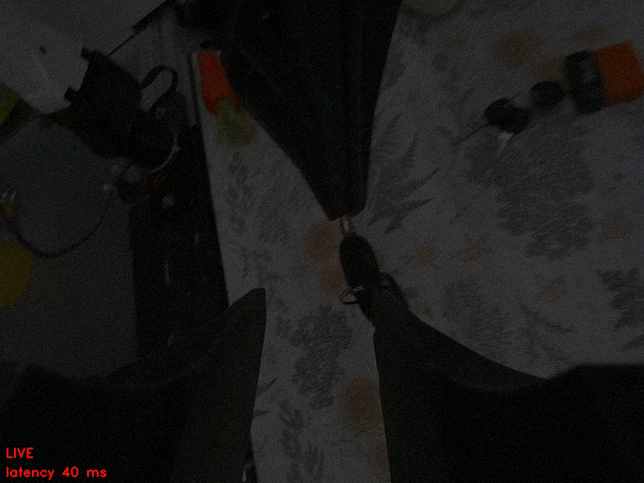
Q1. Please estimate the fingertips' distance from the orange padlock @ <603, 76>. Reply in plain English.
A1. It's 278 millimetres.

